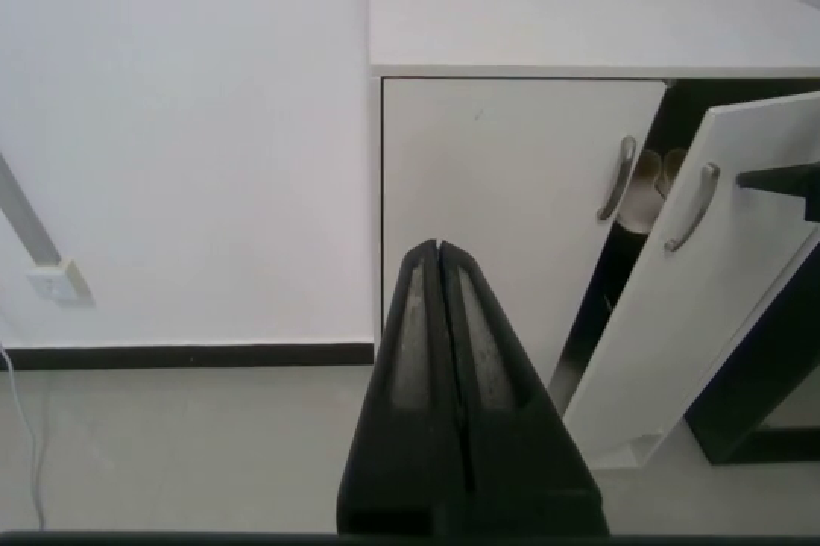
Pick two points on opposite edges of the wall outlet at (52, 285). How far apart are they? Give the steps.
Actual span ≈ 8.3 cm
Opposite edges: (35, 291), (80, 277)
Span in pixels = sqrt((80 - 35)^2 + (291 - 277)^2) = 47 px
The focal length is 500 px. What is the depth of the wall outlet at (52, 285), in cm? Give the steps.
Depth = focal length * actual span / span in pixels = 500 * 8.3 / 47 = 88.3 cm
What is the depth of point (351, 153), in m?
0.711
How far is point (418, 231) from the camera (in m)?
0.476
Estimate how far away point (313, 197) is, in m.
0.759
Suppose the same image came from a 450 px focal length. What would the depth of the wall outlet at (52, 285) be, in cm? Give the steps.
Depth = focal length * actual span / span in pixels = 450 * 8.3 / 47 = 79.5 cm
